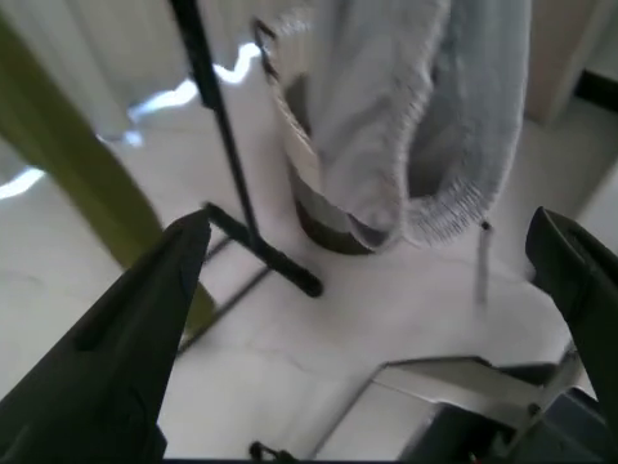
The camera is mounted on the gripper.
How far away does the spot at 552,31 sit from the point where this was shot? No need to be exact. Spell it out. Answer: one hundred twelve centimetres
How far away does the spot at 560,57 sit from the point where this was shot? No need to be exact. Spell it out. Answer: one hundred fifteen centimetres
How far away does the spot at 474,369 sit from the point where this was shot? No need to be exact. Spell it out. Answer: sixty-two centimetres
